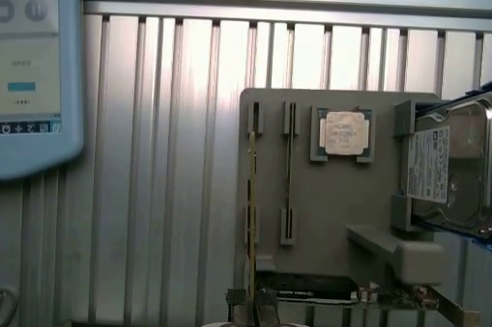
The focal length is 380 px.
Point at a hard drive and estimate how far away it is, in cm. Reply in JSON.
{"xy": [463, 169], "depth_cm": 27.8}
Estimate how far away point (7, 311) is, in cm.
41.4
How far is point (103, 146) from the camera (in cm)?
41.1
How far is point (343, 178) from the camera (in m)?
0.40
